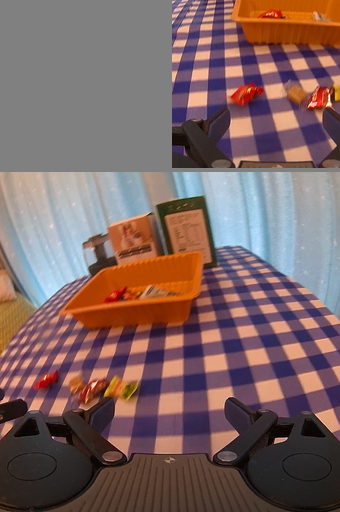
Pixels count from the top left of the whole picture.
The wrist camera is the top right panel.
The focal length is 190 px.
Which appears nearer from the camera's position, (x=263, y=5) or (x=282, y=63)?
(x=282, y=63)

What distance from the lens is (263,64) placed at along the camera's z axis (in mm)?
316

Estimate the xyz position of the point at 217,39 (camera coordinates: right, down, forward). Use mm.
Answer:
(-80, -89, 376)

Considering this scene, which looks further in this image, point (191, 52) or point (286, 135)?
point (191, 52)

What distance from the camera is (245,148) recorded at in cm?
20.3

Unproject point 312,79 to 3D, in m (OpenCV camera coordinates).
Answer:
(0.089, -0.006, 0.288)

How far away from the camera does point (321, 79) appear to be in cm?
28.8

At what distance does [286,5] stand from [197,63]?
292mm

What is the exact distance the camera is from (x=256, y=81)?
286mm

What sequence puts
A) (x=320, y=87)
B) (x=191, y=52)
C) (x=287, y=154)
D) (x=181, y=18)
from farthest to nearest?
(x=181, y=18) → (x=191, y=52) → (x=320, y=87) → (x=287, y=154)

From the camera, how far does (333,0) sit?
1.441 feet

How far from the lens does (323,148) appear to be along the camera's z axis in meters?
0.197

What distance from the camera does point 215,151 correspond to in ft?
0.235

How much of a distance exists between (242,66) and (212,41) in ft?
0.354

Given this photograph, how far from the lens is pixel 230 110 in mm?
245

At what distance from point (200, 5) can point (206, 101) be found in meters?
0.410

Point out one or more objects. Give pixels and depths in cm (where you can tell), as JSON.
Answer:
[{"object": "red bar", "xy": [318, 97], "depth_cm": 24.0}, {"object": "orange tray", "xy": [299, 31], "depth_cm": 33.2}, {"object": "red candy", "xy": [246, 93], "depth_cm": 24.2}, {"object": "blue-checked tablecloth", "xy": [180, 61], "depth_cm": 32.2}, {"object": "red wrapper", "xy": [270, 14]}, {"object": "pale packet", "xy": [320, 17]}]

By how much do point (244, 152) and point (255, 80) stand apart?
0.122m
